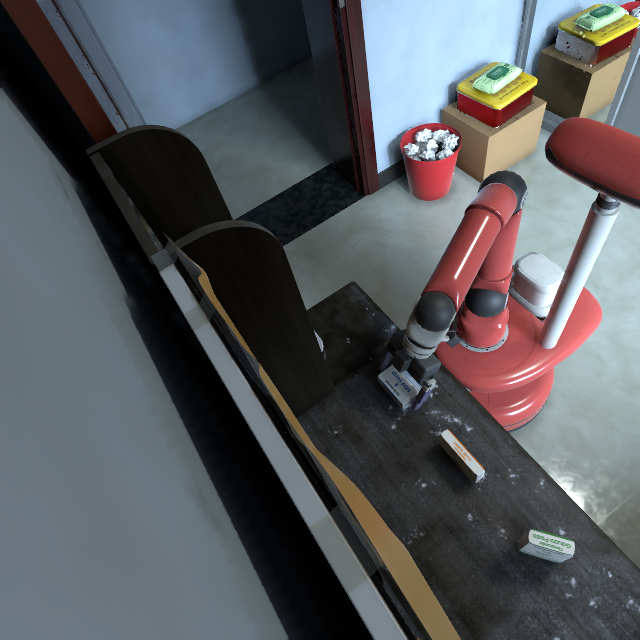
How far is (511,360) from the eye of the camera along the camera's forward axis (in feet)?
4.63

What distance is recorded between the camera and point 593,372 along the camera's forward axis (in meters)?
1.78

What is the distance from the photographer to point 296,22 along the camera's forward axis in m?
3.16

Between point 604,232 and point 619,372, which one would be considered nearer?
point 604,232

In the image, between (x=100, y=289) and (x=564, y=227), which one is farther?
(x=564, y=227)

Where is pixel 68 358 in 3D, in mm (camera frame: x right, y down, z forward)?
(-146, 22, 274)

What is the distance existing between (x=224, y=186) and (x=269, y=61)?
111.3cm

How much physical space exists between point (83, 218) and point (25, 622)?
639 mm

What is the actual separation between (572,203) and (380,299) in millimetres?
1036

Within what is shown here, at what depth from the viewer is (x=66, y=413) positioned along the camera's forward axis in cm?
22.6

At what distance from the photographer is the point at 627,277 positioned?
77.67 inches

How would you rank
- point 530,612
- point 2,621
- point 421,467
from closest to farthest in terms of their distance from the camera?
point 2,621
point 530,612
point 421,467

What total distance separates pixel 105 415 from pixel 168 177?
0.66 metres

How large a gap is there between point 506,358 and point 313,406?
66.9cm

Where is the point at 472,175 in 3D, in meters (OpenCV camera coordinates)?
(0.787, -0.746, 2.435)

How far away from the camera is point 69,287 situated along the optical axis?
14.60 inches

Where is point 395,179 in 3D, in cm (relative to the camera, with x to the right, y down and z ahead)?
(40.6, -75.5, 253.6)

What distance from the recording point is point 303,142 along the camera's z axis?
2860mm

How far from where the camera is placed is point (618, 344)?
1824 millimetres

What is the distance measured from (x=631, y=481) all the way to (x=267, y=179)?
87.87 inches

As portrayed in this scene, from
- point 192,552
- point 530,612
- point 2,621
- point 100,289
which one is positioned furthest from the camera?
point 530,612

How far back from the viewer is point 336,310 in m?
1.34

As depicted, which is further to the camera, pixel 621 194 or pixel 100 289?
pixel 621 194
